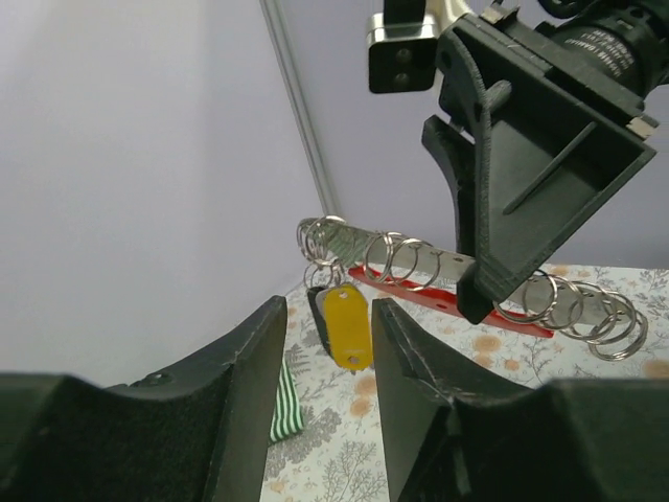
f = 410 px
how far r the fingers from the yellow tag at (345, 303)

5 cm

